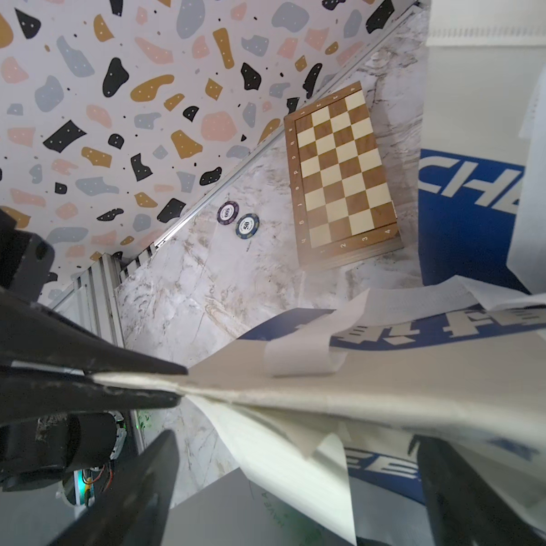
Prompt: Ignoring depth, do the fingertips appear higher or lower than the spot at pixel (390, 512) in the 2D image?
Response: higher

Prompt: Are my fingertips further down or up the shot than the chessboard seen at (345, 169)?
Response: down

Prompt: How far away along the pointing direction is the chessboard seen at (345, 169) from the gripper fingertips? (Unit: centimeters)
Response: roughly 33.4 cm

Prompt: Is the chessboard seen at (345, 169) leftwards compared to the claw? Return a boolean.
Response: false

